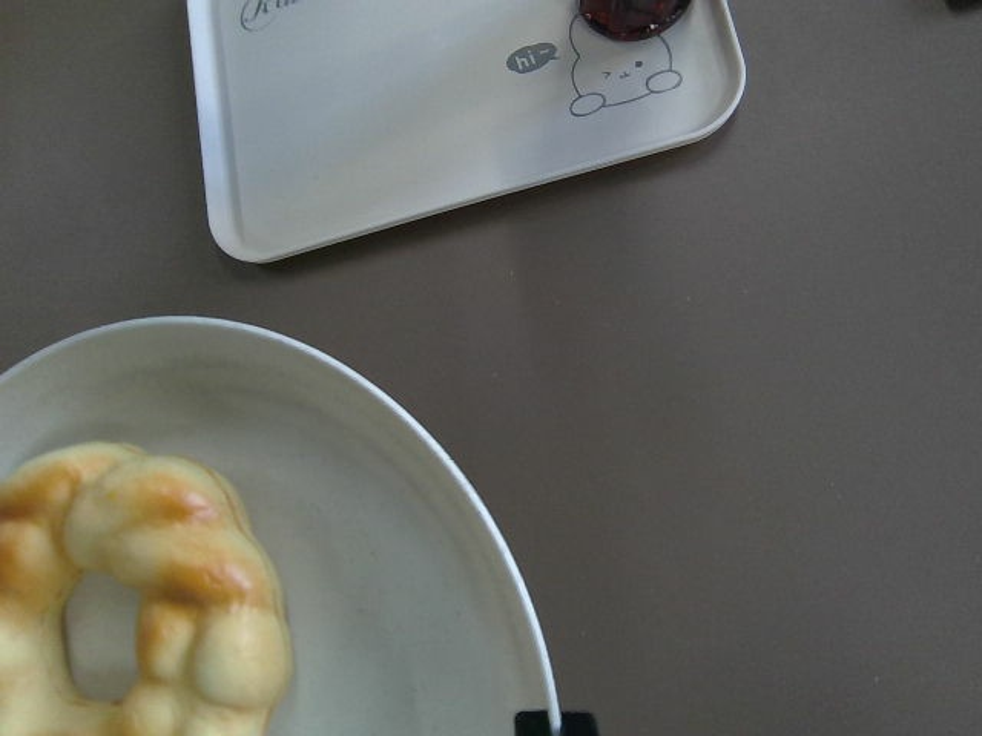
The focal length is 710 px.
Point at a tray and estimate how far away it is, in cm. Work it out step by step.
Pixel: (356, 118)
Edge pixels: (200, 131), (712, 131)
Span in the image = 712 − 200 = 512 px
Actual span ≈ 29.7 cm
Distance from the camera = focal length × actual span / span in the image = 710 × 29.7 / 512 = 41.2 cm
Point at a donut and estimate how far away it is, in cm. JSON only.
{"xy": [158, 522], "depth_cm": 17.6}
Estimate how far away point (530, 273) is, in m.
0.374
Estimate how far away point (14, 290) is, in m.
0.454
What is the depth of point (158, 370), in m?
0.185
